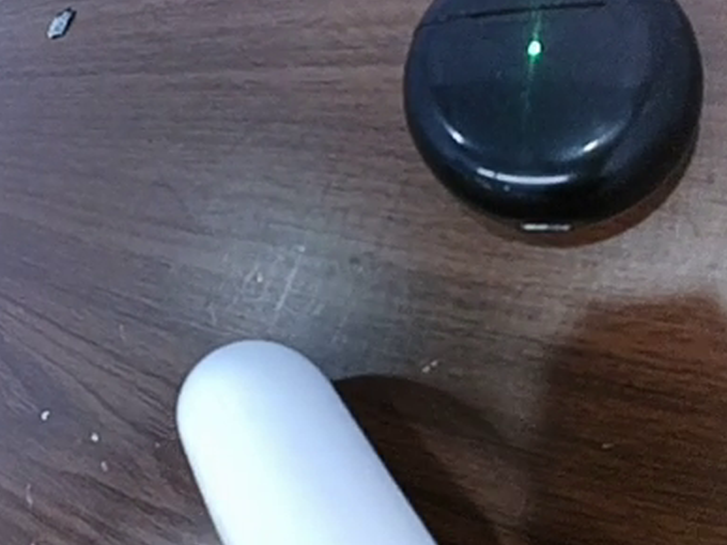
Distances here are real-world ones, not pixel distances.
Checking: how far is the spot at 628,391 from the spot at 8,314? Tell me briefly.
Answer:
Roughly 165 mm.
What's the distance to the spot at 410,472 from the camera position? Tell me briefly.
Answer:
Depth: 106 mm.
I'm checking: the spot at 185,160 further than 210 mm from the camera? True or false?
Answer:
false
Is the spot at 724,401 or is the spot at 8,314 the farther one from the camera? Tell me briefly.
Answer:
The spot at 8,314 is further away.
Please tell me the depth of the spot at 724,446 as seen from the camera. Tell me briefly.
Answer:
Somewhere near 84 mm.
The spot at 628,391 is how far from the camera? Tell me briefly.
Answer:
Looks like 93 mm.
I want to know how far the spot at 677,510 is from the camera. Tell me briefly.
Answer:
I'd say 85 mm.
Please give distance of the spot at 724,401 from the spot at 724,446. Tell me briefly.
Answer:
I'd say 7 mm.
